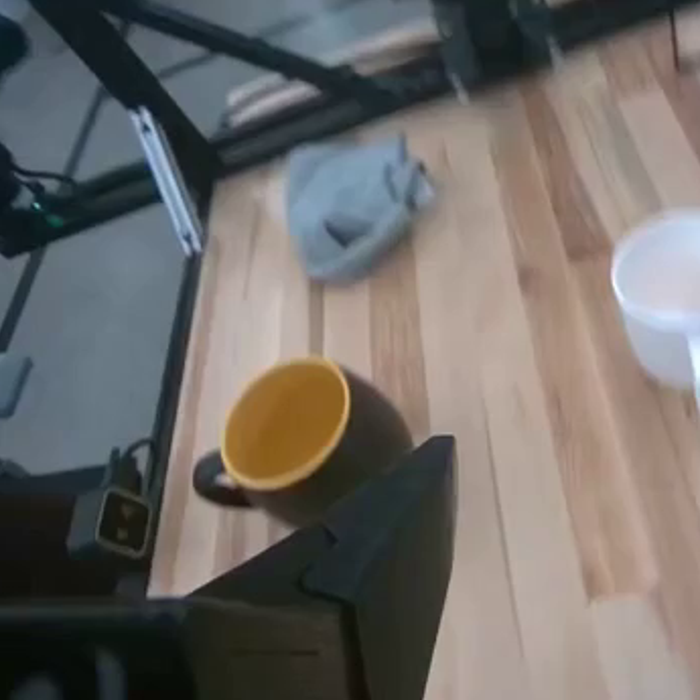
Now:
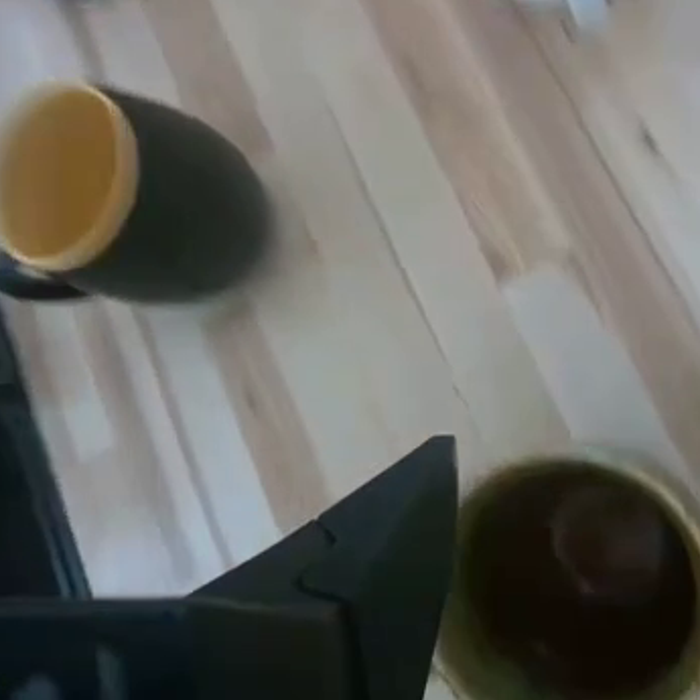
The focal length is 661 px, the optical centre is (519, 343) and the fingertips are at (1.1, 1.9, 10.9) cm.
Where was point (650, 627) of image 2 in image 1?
out of view
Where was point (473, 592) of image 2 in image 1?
out of view
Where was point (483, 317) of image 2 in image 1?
[567, 624]
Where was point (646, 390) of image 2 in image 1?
out of view
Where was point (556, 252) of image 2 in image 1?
[645, 584]
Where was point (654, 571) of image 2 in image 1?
out of view
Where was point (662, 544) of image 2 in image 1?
out of view
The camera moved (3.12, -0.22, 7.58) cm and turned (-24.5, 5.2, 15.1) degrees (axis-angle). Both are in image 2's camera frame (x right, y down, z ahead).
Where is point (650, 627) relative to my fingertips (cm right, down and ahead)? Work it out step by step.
Same point in image 1: out of view, so can't triangulate
Depth ≈ 31.3 cm
Right of the camera ≈ 6.2 cm
Down from the camera ≈ 13.6 cm
From the fingertips = (right, down, depth) − fingertips = (6.2, 13.6, 31.3) − (1.1, 1.9, 10.9) = (5.1, 11.7, 20.4) cm
Between the fingers? no
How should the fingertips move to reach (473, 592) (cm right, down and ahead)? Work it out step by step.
Same point in image 1: out of view, so can't triangulate
Depth ≈ 26.0 cm
Right of the camera = (x − centre x) × depth / focal length = (473 − 519) × 26.0 / 661 = -1.8 cm
Down from the camera = (y − centre y) × depth / focal length = (592 − 343) × 26.0 / 661 = 9.8 cm
From the fingertips = (right, down, depth) − fingertips = (-1.8, 9.8, 26.0) − (1.1, 1.9, 10.9) = (-2.9, 7.9, 15.1) cm
Between the fingers? no
